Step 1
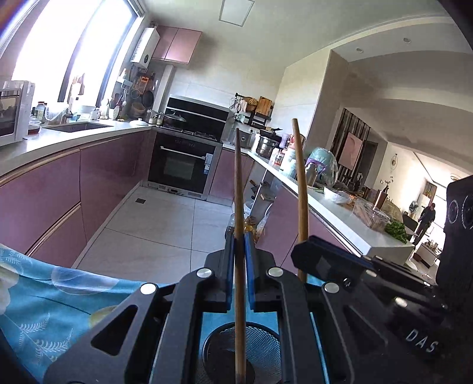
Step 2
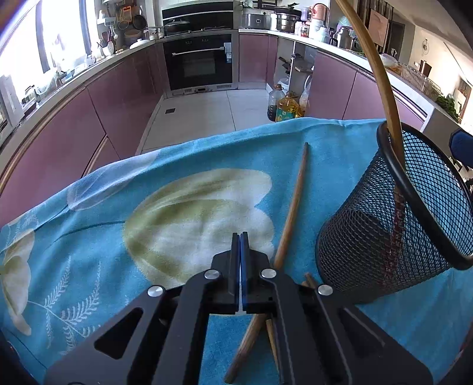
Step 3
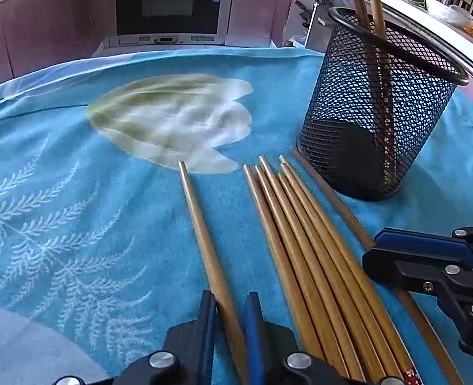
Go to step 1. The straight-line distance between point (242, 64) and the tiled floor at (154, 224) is 2.5 meters.
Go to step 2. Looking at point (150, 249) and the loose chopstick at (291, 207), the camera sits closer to point (150, 249).
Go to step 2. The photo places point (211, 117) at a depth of 1.6 meters.
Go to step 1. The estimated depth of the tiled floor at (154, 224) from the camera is 1.6 meters.
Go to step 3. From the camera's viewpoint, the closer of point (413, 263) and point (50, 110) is point (413, 263).
